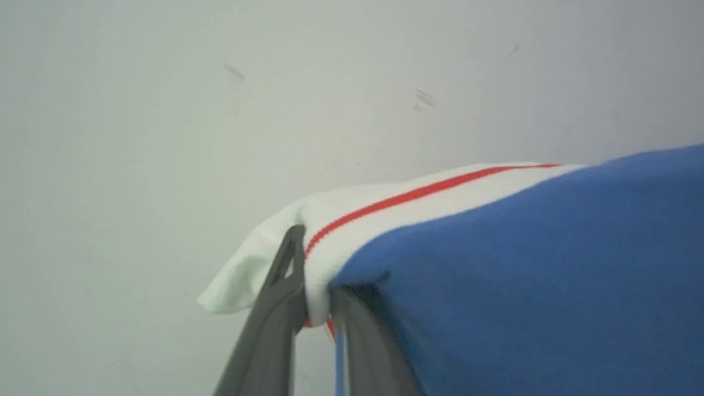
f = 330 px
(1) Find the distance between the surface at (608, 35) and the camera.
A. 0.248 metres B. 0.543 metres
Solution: A. 0.248 metres
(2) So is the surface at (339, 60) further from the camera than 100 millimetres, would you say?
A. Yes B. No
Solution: A. Yes
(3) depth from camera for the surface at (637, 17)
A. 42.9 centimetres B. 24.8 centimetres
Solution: B. 24.8 centimetres
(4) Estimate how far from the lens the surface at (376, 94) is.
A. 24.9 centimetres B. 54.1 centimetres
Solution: A. 24.9 centimetres
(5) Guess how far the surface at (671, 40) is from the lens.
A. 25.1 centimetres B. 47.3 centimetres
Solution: A. 25.1 centimetres
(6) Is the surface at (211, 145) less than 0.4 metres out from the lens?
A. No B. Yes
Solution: B. Yes
